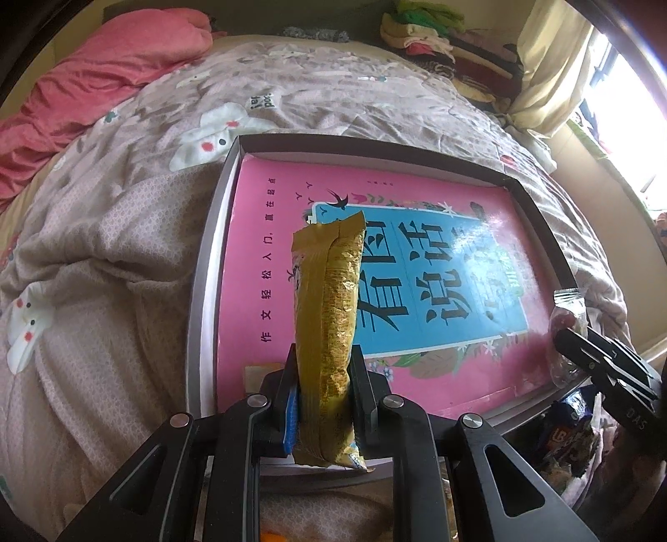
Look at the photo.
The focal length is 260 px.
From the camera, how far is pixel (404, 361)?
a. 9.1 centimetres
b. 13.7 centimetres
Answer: b.
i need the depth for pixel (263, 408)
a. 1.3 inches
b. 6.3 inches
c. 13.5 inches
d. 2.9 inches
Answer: d.
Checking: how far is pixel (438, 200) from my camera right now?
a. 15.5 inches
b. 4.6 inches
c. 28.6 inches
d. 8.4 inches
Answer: d.
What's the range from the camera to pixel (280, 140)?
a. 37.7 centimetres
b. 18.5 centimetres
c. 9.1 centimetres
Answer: b.
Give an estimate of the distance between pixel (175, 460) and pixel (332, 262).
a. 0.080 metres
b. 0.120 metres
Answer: a.
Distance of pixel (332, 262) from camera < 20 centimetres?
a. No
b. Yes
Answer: b.
